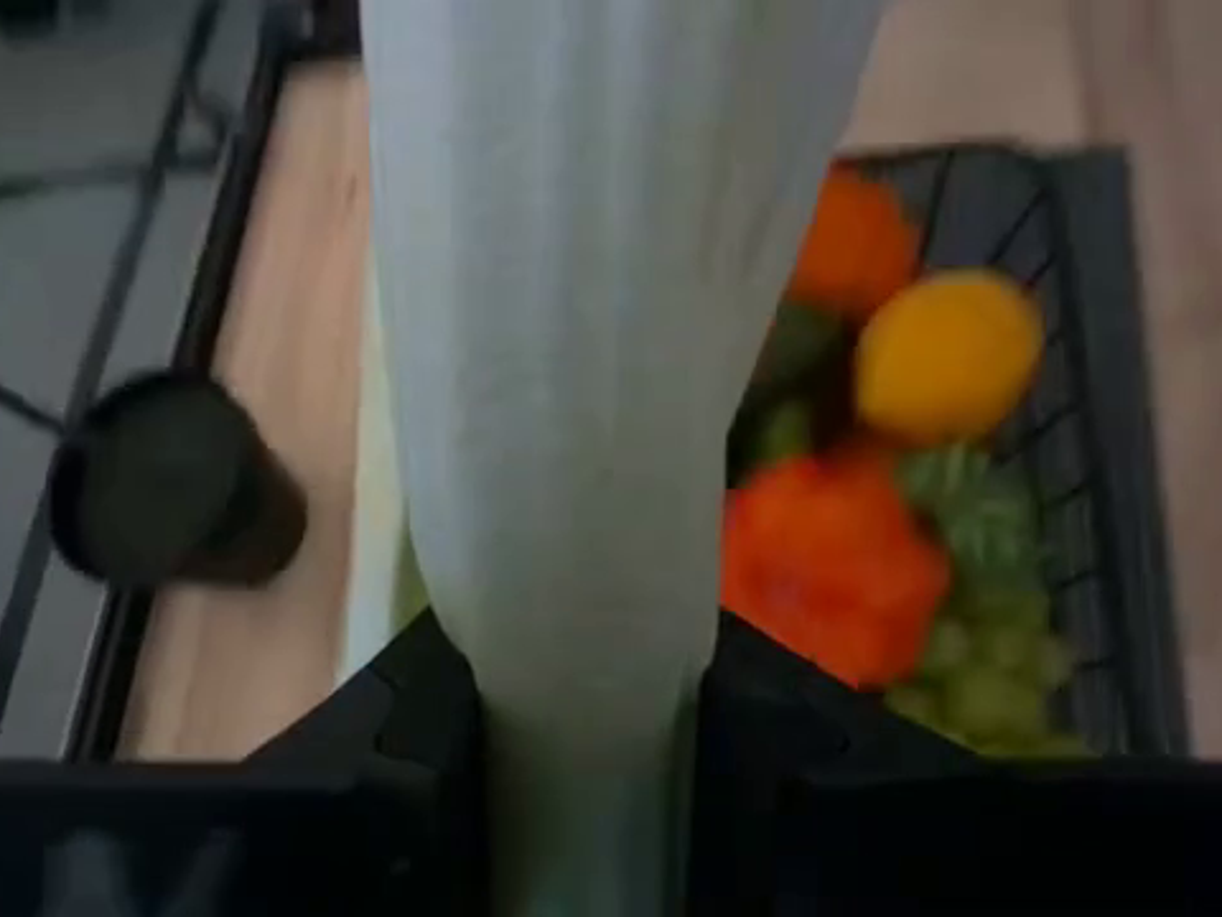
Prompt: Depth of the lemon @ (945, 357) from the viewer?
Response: 11.0 inches.

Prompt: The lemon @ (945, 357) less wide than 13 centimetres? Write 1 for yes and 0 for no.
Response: 1

